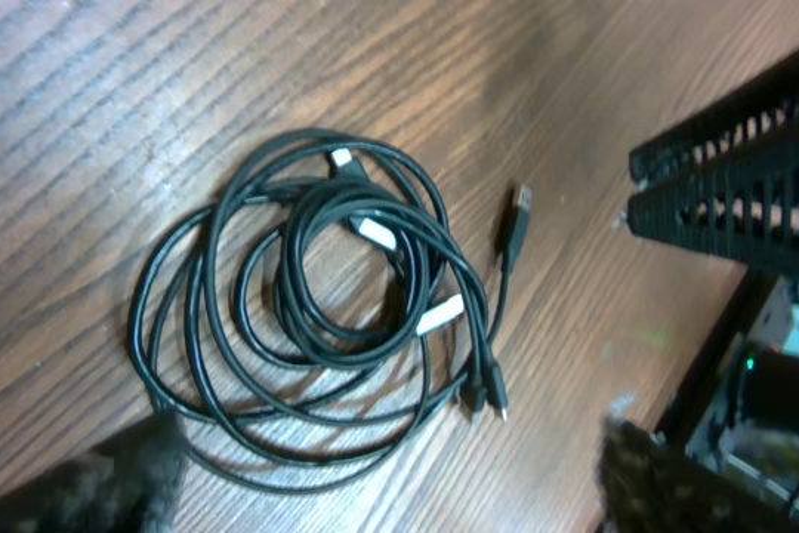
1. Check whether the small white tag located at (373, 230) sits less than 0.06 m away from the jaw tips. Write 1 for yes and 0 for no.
0
